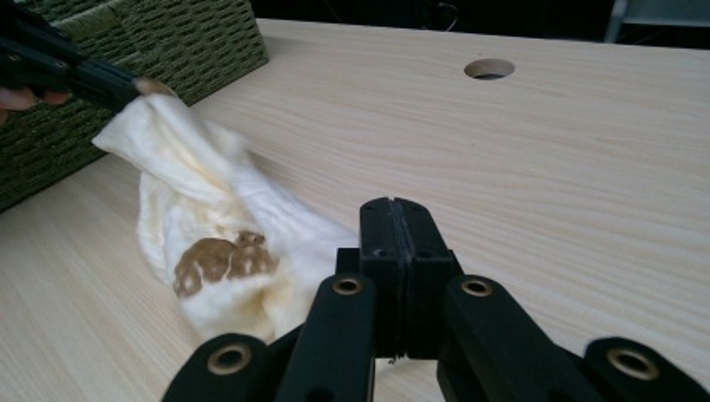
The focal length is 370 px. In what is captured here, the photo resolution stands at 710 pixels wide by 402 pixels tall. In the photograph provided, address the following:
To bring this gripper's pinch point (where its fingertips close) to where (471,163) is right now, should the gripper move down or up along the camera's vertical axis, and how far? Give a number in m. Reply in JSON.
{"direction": "up", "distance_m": 0.034}

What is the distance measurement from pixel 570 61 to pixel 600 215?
8.28 inches

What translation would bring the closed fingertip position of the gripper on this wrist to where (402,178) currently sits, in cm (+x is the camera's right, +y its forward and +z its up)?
(2.7, 16.0, 2.3)

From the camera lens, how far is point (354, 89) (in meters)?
0.389

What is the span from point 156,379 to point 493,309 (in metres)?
0.198

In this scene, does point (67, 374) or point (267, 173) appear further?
point (267, 173)

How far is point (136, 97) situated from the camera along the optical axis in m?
0.259

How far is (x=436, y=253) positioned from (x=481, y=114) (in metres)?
0.267

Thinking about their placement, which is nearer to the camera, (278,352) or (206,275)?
(278,352)

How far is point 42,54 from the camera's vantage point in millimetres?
245

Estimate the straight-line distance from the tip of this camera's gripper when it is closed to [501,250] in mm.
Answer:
127

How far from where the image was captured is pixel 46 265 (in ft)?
0.897

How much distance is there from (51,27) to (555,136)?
38.2 cm

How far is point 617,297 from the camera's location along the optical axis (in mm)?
180

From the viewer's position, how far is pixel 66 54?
0.255 meters

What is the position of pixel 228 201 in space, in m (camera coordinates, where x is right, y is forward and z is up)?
(-0.081, 0.235, -0.001)

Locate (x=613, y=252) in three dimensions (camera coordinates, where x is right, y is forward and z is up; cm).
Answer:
(14.2, 19.8, -2.8)

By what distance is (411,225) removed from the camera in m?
0.092

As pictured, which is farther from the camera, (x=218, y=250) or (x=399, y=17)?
(x=399, y=17)

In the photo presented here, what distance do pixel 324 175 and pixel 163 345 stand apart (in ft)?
0.520

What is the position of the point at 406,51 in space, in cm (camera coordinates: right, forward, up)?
(6.2, 43.7, 18.0)

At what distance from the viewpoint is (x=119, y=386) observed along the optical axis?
19.3 cm

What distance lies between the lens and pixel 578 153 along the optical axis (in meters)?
0.259

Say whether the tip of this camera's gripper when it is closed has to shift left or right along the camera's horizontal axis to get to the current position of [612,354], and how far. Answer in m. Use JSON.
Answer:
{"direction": "right", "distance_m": 0.030}

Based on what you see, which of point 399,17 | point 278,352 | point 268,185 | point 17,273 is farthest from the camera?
point 399,17

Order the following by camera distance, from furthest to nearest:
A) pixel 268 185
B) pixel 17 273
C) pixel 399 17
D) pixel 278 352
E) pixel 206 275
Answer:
pixel 399 17, pixel 17 273, pixel 268 185, pixel 206 275, pixel 278 352

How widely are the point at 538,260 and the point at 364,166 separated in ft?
0.467
